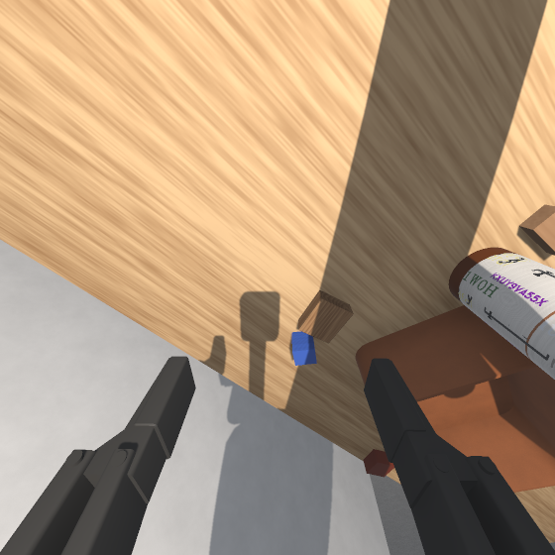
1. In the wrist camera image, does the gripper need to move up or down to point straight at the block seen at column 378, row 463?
down
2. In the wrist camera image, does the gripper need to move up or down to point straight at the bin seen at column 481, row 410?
down
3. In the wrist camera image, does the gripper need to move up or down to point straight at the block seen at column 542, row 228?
up
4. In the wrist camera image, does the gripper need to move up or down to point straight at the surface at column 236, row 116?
up
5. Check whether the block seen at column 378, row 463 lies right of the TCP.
yes
